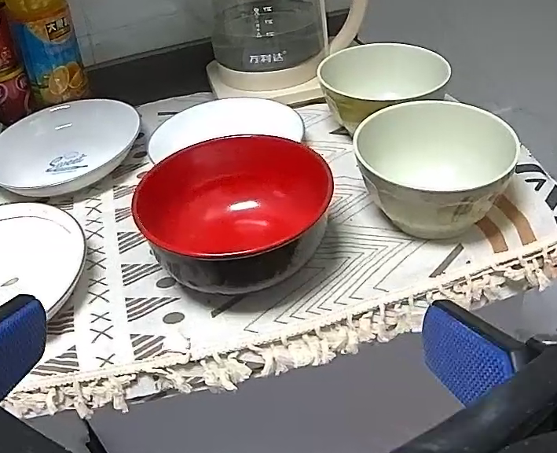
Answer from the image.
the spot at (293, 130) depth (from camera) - 24.7 in
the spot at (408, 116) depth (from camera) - 21.6 in
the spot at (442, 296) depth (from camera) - 19.0 in
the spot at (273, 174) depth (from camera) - 20.6 in
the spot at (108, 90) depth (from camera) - 30.9 in
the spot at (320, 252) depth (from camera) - 20.1 in
